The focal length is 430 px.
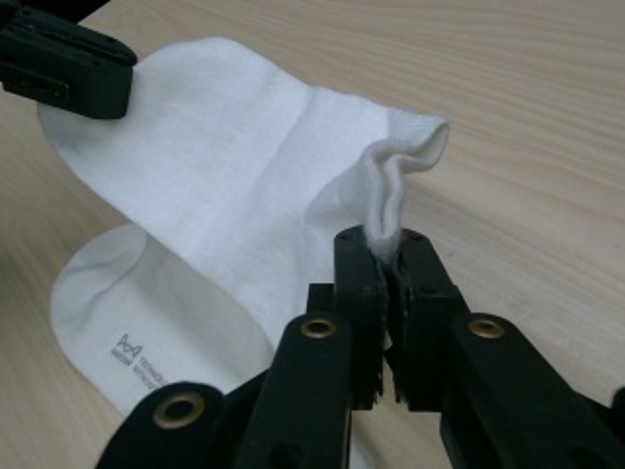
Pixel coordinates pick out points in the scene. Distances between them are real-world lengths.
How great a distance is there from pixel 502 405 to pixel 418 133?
0.09m

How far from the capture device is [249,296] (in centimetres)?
12.7

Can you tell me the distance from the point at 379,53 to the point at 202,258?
198mm

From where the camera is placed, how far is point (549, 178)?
0.19 m

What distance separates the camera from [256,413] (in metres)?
0.05

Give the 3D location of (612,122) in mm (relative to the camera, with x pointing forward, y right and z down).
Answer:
(201, 150, -56)

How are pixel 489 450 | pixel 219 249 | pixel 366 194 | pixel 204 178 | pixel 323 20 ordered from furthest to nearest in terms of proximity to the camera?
pixel 323 20, pixel 204 178, pixel 219 249, pixel 366 194, pixel 489 450

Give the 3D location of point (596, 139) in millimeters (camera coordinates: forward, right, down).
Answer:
(198, 139, -47)

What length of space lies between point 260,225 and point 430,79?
16.8 centimetres

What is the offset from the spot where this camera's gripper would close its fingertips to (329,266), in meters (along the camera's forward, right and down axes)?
(0.002, -0.012, 0.002)

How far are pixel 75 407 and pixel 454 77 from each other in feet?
0.85

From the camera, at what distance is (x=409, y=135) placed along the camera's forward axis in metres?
0.12

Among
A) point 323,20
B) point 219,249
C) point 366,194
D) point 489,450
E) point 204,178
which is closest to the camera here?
point 489,450

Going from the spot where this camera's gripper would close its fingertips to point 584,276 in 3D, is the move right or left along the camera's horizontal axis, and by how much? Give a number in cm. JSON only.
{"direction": "right", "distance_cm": 9.5}

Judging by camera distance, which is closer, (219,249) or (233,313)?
(219,249)

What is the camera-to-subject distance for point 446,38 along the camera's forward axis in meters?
0.27

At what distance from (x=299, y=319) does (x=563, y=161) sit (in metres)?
0.18

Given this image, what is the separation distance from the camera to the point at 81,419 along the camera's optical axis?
0.19 meters

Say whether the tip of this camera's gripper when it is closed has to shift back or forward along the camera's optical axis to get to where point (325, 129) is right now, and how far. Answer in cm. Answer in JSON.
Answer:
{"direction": "forward", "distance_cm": 3.8}

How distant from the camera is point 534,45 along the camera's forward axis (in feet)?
0.80

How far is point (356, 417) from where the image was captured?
0.532ft

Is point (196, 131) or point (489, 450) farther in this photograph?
point (196, 131)

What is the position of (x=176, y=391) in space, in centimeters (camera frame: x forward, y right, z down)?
(6.2, -1.9, 2.2)

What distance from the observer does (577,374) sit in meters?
0.15

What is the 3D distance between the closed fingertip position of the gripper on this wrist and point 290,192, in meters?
0.04

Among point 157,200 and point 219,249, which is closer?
point 219,249

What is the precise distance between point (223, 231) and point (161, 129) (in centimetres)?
5.8
